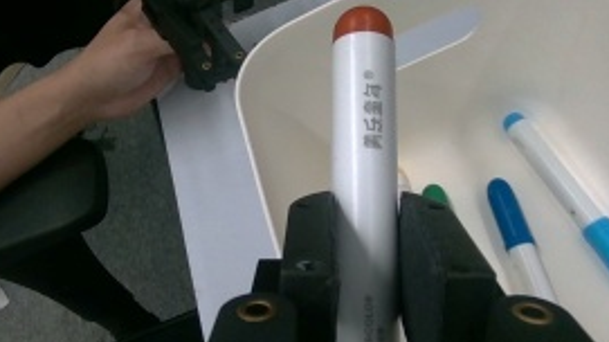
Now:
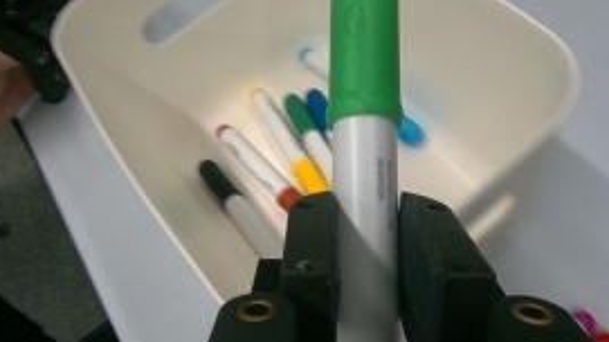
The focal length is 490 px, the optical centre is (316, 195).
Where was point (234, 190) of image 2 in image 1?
hidden
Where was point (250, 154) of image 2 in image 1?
hidden
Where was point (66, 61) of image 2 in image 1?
[248, 125]
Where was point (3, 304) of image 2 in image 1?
[102, 273]
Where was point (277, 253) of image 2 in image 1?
out of view
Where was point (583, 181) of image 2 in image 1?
out of view
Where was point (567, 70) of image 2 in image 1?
out of view
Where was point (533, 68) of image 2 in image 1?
out of view
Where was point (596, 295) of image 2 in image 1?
out of view
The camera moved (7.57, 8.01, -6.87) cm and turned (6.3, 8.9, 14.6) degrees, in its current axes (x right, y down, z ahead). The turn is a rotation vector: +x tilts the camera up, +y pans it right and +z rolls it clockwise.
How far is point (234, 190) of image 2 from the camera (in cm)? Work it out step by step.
Same point in image 1: hidden, so can't triangulate
Depth by eye ~ 36.4 cm
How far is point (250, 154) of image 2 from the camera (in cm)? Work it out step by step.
Same point in image 1: hidden, so can't triangulate
Depth by eye ~ 37.8 cm
